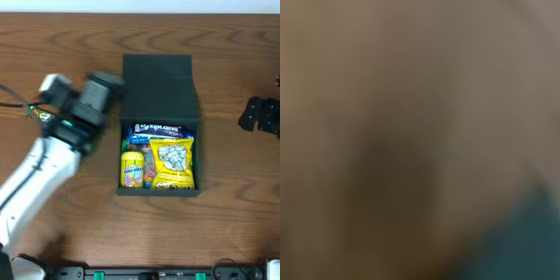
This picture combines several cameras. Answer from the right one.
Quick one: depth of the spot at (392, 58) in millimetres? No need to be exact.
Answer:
Approximately 305 mm.
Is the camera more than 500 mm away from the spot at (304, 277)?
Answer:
No.
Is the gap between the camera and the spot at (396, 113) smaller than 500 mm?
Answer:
Yes.
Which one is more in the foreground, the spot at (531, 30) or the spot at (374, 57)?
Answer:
Closer: the spot at (374, 57)
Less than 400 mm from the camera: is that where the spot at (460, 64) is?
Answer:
Yes.
